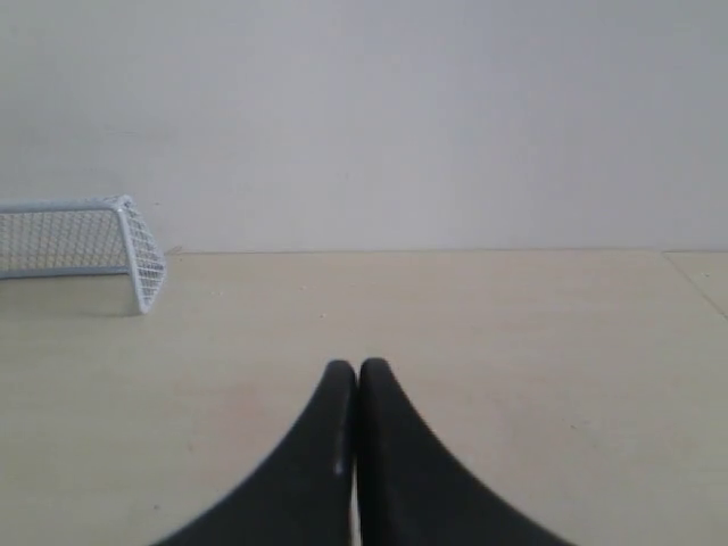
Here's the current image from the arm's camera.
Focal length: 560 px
Can you see whether point (337, 448) or point (532, 81) is farther from the camera?

point (532, 81)

Please tell me the depth of point (155, 306) as seen from the camera.

around 599 millimetres

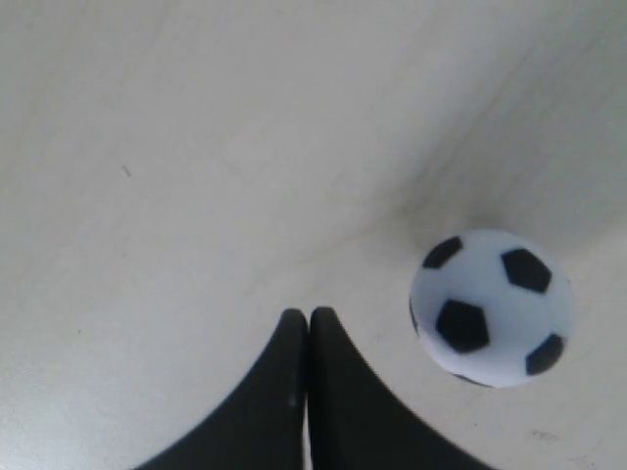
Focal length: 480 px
Can you see whether point (75, 393) or point (374, 56) is farther from the camera?

point (75, 393)

Please tell me the depth of point (394, 404) as seen from the camera.

around 76 millimetres

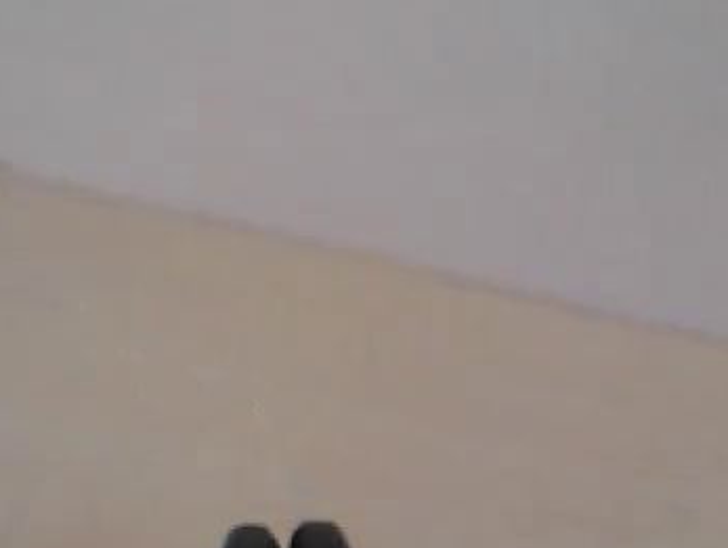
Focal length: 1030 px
Can you see whether point (554, 318) or point (49, 429) is farther from the camera?

point (554, 318)

Please tell me the depth of point (703, 106) as seen from the camera.

around 531 millimetres

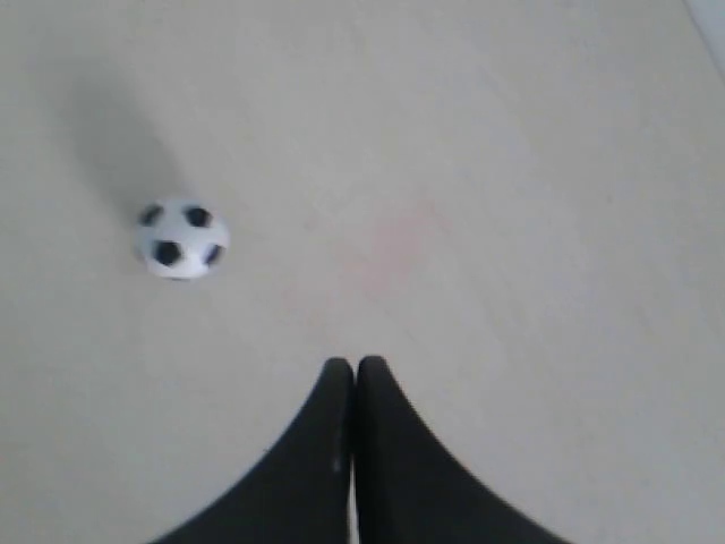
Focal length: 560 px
Can you see whether point (476, 441) or point (410, 452) is farther from the camera?

point (476, 441)

Please tell me the depth of point (68, 98) as seen from the camera.

around 236 millimetres

